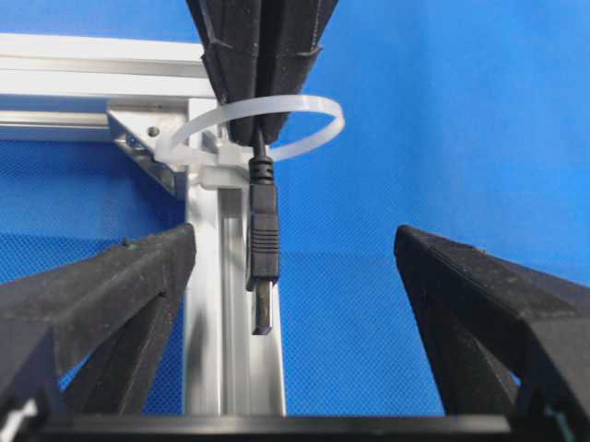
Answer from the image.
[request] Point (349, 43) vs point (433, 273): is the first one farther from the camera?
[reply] yep
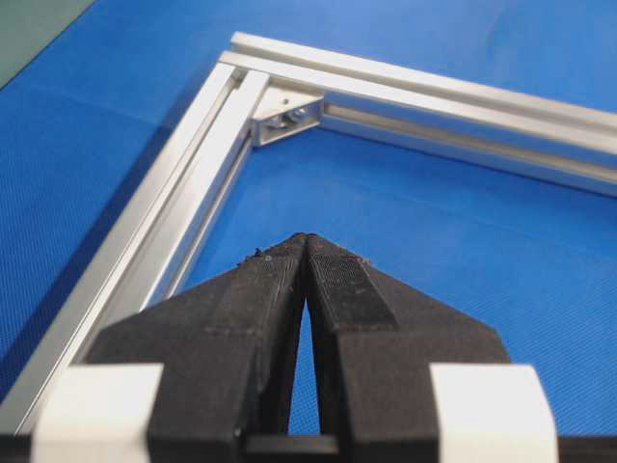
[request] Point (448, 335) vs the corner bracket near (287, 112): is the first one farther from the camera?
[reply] nope
